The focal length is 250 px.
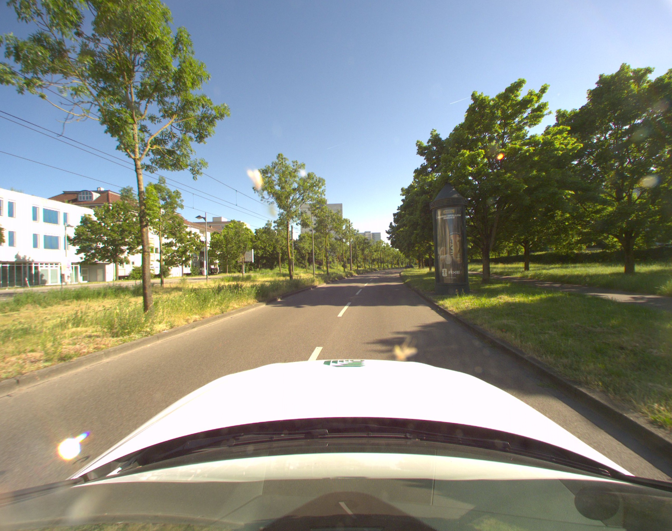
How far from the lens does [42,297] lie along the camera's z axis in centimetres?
1043

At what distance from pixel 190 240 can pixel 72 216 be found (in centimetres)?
1489

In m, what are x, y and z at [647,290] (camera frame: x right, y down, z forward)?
(11.42, 0.96, 9.35)

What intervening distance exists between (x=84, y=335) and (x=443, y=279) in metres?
11.8

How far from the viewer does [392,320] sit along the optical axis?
7184mm

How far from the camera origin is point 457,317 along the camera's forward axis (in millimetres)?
6758

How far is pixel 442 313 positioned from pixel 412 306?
5.54ft

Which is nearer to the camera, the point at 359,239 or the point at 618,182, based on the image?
the point at 618,182

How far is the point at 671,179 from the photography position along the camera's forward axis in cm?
1424

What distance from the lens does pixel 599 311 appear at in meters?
5.82

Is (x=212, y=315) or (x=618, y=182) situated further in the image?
(x=618, y=182)

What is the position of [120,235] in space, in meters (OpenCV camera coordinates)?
(-25.60, -3.26, 29.28)

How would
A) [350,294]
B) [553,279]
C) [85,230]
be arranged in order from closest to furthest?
[350,294], [553,279], [85,230]

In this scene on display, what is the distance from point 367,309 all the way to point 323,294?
5.07 m

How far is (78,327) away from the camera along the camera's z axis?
5556 millimetres

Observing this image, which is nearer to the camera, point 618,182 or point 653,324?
point 653,324

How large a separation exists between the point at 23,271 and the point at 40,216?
6867 millimetres

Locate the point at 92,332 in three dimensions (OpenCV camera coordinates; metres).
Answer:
(-4.98, 1.36, 5.05)

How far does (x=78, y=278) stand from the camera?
36.2 meters

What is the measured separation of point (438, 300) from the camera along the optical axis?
31.5 ft

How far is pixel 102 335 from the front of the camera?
4.83m

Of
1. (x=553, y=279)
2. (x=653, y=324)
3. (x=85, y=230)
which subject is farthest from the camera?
(x=85, y=230)

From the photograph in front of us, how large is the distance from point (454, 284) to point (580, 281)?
26.2 ft
